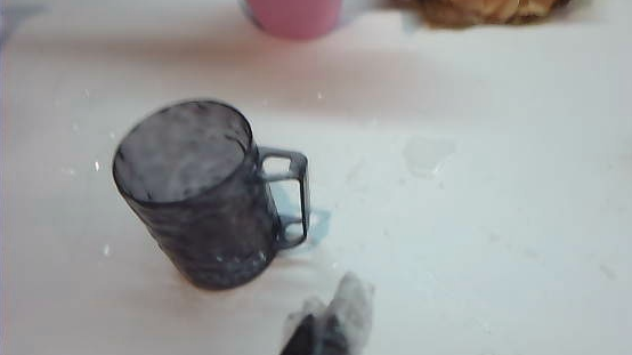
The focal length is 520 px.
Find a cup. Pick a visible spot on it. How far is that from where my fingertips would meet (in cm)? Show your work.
Where the fingertips would meet: at (320, 326), depth ≈ 9.6 cm
Cup: at (188, 171), depth ≈ 32.9 cm
Forward = object depth - fingertip depth = 32.9 - 9.6 = 23.3 cm
Right of the fingertips ≈ -10.5 cm
Down from the fingertips ≈ -0.7 cm
Total distance = sqrt(forward^2 + right^2 + down^2) = sqrt(23.3^2 + (-10.5)^2 + (-0.7)^2) = 25.6 cm
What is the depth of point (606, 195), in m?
0.363
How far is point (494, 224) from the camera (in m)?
0.355
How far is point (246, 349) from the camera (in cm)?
30.9
